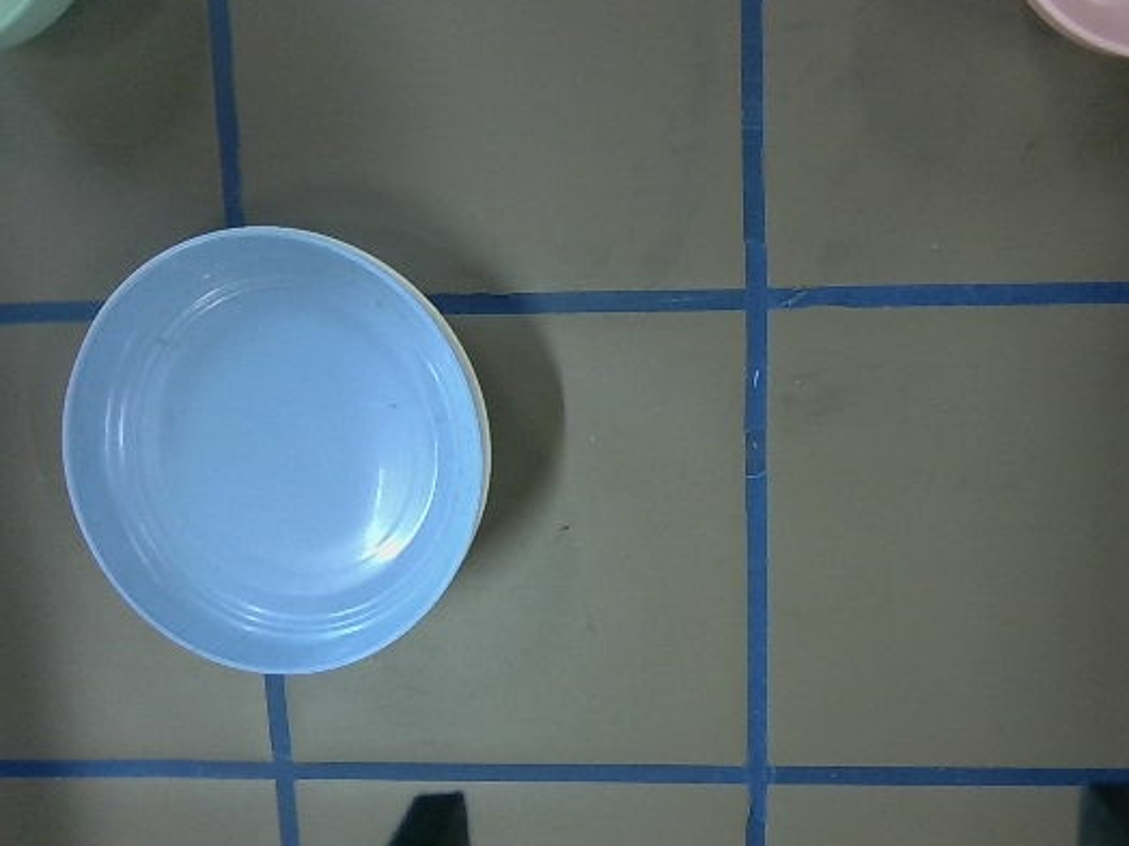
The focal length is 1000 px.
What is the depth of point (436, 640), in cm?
50.4
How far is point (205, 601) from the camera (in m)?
0.487
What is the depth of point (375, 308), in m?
0.454
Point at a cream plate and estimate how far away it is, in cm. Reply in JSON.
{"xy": [481, 481], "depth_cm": 44.6}
